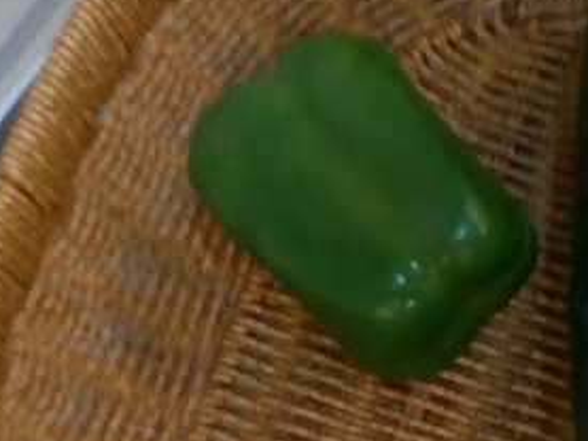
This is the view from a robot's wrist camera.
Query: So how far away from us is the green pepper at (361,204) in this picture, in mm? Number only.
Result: 308
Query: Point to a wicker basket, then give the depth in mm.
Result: (66,376), 349 mm
